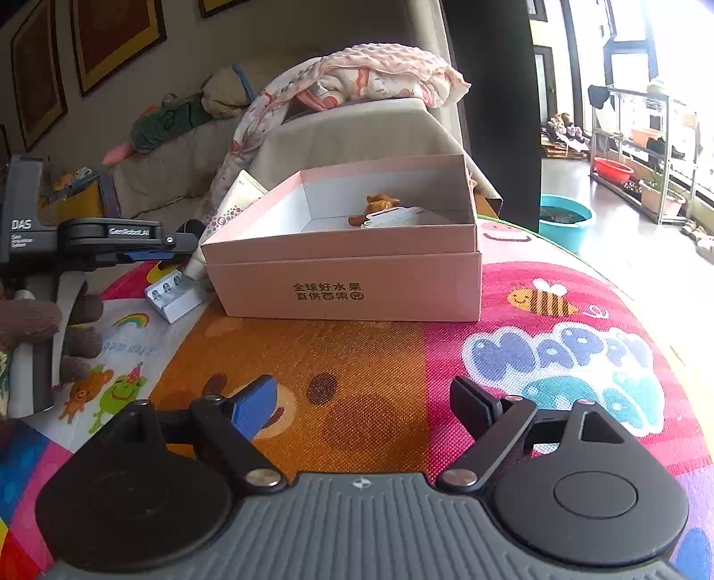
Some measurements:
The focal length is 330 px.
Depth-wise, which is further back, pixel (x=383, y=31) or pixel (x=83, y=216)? pixel (x=83, y=216)
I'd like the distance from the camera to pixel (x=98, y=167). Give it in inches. 43.9
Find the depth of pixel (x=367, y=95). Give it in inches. 17.8
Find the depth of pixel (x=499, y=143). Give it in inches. 33.4
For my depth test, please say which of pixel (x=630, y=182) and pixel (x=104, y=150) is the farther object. pixel (x=630, y=182)
